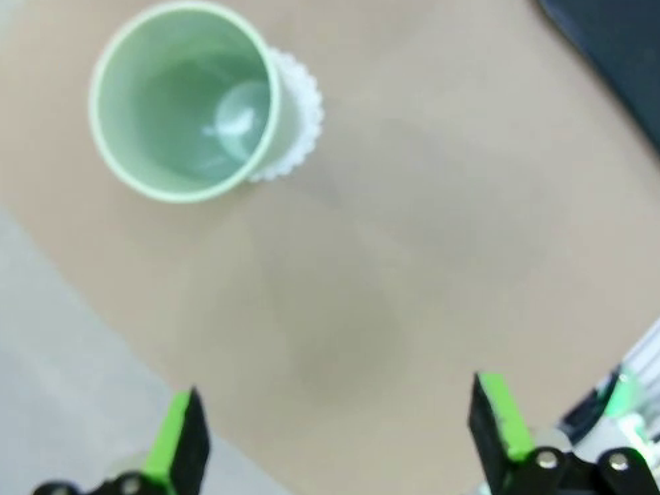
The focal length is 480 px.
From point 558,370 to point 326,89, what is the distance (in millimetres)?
301

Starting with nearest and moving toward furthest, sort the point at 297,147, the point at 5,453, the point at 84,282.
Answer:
the point at 297,147
the point at 84,282
the point at 5,453

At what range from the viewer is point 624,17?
0.311 meters

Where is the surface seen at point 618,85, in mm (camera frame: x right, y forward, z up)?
(228, 319, 127)

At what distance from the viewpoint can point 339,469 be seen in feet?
1.333

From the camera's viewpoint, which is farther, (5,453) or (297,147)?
(5,453)

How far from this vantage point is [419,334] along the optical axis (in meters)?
0.377

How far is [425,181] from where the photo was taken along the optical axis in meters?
0.352

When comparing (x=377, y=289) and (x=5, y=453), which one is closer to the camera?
(x=377, y=289)

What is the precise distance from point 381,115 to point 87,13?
0.847 ft

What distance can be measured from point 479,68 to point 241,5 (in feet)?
0.608

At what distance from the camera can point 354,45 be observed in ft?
1.096

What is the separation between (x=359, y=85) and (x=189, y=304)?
218mm

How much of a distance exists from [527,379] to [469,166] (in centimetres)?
18.8

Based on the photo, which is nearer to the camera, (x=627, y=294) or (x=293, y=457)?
(x=627, y=294)

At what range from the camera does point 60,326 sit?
1.256 metres

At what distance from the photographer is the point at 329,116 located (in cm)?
34.6

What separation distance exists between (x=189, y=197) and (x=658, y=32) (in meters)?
0.390

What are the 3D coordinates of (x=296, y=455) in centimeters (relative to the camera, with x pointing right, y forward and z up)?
(-2.9, 40.5, -18.7)

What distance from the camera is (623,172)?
341 mm

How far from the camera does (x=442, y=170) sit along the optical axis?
0.350m

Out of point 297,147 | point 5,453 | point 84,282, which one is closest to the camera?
point 297,147

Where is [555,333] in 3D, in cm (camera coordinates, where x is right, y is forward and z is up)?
(19.0, 37.1, -7.1)
